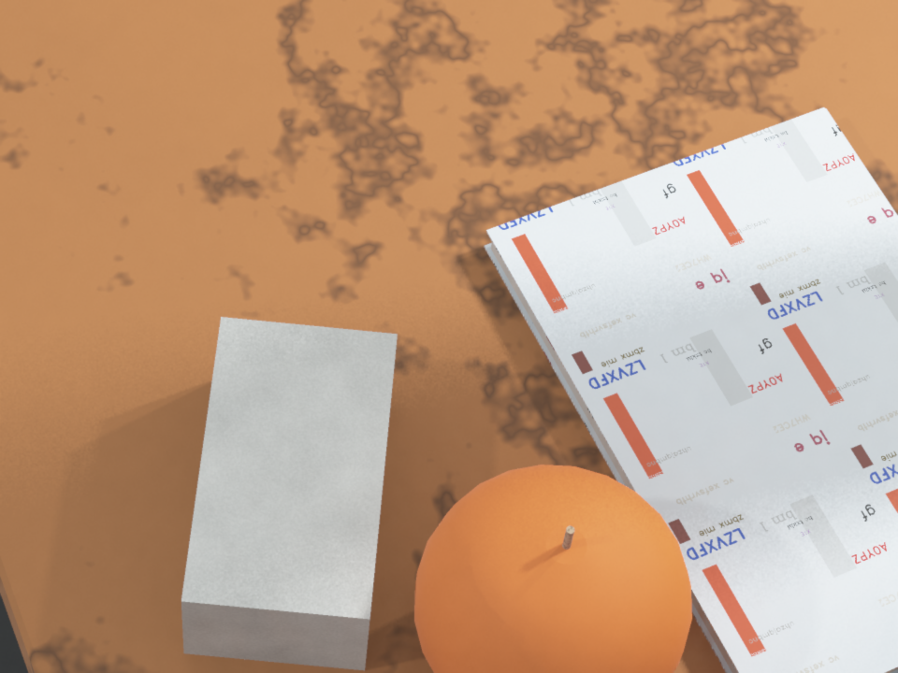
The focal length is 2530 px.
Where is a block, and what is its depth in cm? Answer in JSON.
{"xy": [289, 494], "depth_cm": 77.8}
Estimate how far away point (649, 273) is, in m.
0.862
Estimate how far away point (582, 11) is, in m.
0.932
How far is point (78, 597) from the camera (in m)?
0.797
